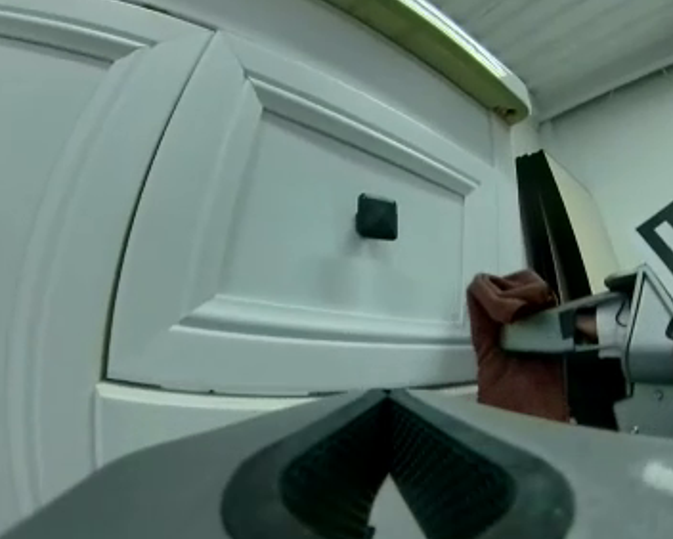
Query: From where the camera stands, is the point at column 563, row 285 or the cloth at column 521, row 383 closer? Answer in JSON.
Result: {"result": "cloth at column 521, row 383"}
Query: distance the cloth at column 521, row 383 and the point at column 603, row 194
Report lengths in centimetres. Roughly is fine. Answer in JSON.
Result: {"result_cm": 260}
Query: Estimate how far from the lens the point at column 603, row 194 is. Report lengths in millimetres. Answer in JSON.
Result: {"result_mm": 1692}
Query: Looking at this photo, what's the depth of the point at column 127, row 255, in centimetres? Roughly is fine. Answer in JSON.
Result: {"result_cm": 14}
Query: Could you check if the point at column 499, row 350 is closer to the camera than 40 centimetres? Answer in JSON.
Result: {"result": true}
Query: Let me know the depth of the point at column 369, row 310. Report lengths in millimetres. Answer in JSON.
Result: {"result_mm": 201}
